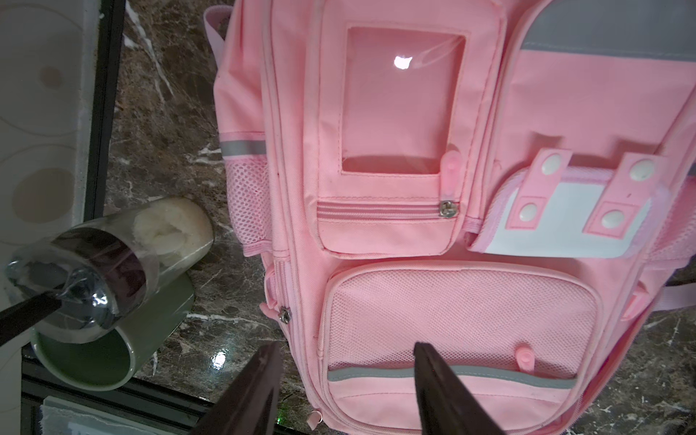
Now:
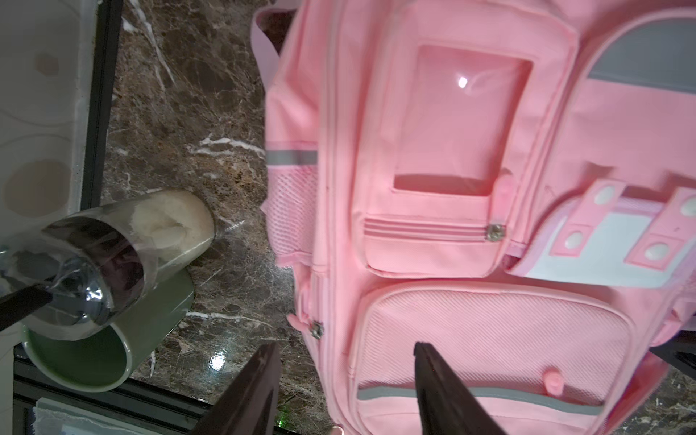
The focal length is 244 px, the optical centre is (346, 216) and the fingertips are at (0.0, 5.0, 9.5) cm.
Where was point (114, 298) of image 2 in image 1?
[118, 303]
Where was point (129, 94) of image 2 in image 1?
[130, 107]
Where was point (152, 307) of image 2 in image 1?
[154, 310]
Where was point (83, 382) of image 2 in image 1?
[89, 381]
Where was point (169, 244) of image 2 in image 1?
[169, 250]
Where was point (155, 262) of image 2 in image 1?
[156, 268]
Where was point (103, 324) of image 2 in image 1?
[109, 328]
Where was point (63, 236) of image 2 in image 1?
[71, 247]
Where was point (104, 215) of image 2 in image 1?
[108, 225]
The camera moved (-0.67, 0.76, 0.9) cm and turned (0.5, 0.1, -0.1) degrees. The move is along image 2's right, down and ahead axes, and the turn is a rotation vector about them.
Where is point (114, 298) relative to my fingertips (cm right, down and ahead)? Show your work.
In image 1: (118, 303)
Lens distortion: small
With the camera's turn undone = (118, 303) rotated by (-0.5, -0.1, 0.1) degrees = (116, 305)
Shift in y = 305 - 298 = 7 px, too small to triangulate
Depth by eye ≈ 14.6 cm
Right of the camera ≈ -14.0 cm
Down from the camera ≈ 4.6 cm
Offset = (right, down, depth) - fingertips = (-14.0, 4.6, 14.6) - (0.0, 5.0, 9.5) = (-14.0, -0.4, 5.1) cm
If I closed now, would that point be between the fingertips? no
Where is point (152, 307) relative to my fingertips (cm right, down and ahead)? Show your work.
In image 1: (154, 310)
Lens distortion: small
With the camera's turn undone = (154, 310) rotated by (-0.5, -0.1, 0.1) degrees = (152, 312)
Shift in y = 312 - 307 = 5 px, too small to triangulate
Depth by eye ≈ 21.3 cm
Right of the camera ≈ -17.0 cm
Down from the camera ≈ 7.4 cm
Offset = (right, down, depth) - fingertips = (-17.0, 7.4, 21.3) - (0.0, 5.0, 9.5) = (-17.0, 2.4, 11.8) cm
If I closed now, would that point be between the fingertips? no
